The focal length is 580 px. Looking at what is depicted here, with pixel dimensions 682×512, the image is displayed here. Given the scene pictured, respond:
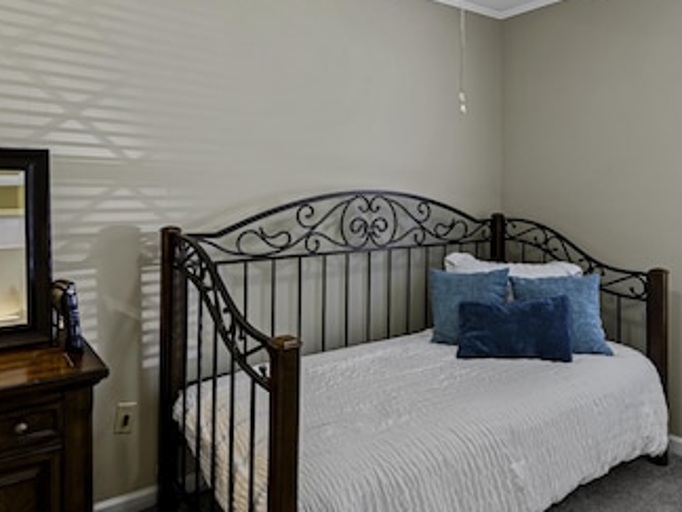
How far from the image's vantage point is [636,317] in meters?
3.07

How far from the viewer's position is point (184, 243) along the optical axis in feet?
7.66

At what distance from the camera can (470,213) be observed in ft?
11.8

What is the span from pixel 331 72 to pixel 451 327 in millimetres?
1409

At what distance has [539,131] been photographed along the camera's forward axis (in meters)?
3.47

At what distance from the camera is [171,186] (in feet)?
8.17

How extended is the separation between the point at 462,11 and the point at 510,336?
1.95 m

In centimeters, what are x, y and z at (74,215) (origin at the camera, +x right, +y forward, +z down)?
(-102, 227, -17)

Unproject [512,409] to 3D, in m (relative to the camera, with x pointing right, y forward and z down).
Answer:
(0.62, 2.17, 0.54)

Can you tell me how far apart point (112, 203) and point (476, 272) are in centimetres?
176

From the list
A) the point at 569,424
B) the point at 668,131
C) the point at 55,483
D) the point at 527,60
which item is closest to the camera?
the point at 55,483

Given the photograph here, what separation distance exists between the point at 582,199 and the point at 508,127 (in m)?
0.71

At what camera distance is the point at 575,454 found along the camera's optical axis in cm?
230

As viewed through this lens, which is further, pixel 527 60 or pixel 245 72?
pixel 527 60

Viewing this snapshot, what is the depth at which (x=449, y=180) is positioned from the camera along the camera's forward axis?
348cm

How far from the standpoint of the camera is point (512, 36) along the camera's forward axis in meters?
3.58

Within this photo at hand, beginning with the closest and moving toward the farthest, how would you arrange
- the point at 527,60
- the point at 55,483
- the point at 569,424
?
the point at 55,483 → the point at 569,424 → the point at 527,60

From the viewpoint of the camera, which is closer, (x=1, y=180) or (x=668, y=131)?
(x=1, y=180)

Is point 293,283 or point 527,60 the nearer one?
point 293,283

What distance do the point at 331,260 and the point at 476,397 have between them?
1.07 metres

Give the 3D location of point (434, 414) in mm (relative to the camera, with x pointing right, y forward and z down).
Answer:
(328, 2091, 532)

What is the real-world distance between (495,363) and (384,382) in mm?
546

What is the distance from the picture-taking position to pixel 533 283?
292 centimetres
